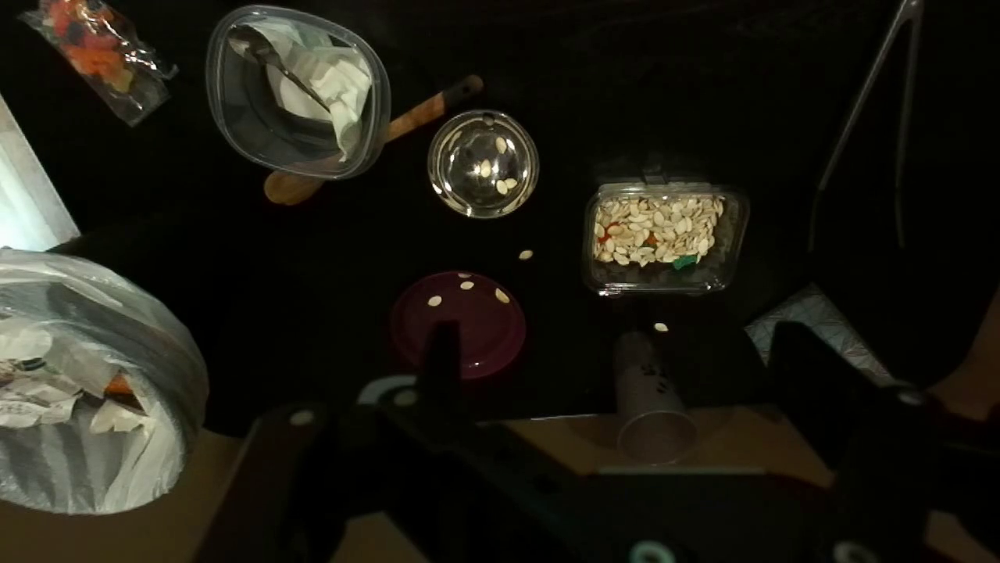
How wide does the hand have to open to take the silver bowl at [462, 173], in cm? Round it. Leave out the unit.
12
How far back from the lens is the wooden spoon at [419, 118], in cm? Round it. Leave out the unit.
64
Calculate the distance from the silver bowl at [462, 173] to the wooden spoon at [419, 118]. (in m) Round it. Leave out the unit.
0.08
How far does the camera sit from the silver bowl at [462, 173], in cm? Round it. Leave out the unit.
64
